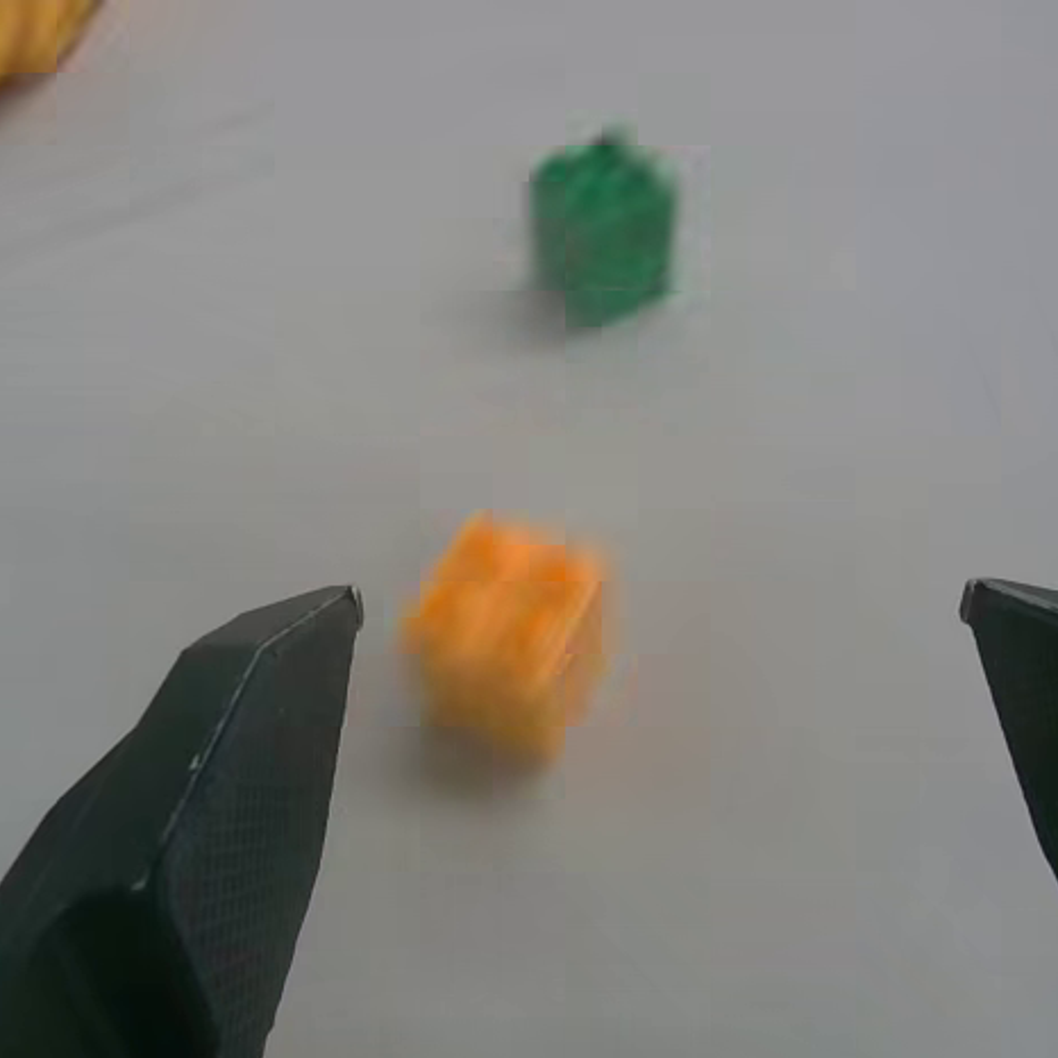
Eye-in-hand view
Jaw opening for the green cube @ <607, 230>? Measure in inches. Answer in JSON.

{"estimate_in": 1.7}

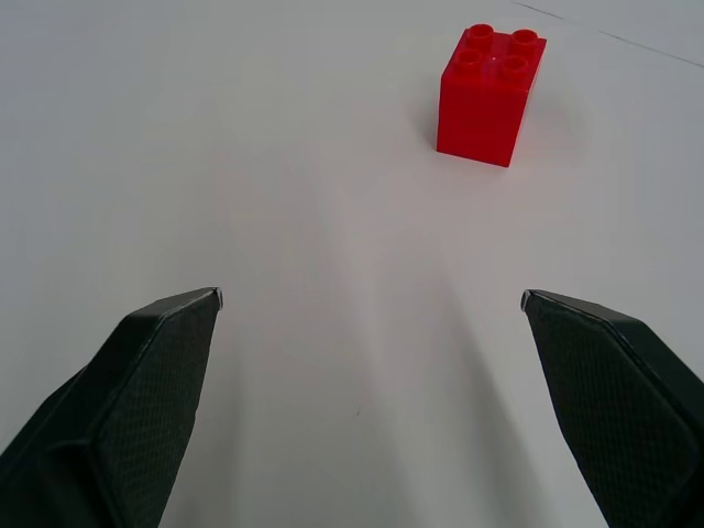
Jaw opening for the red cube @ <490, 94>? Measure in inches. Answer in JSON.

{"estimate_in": 1.3}

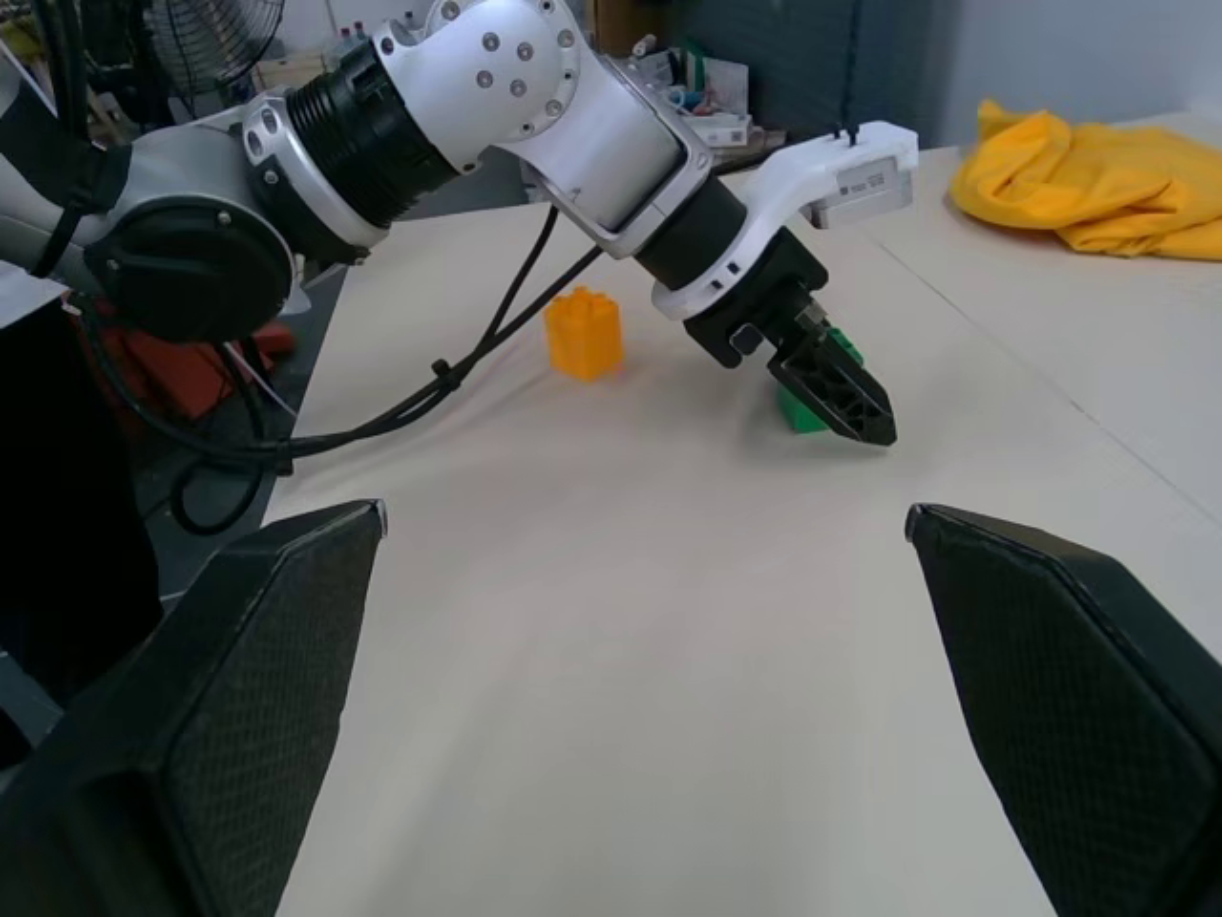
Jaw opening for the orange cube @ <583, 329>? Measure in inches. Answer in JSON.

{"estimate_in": 1.6}

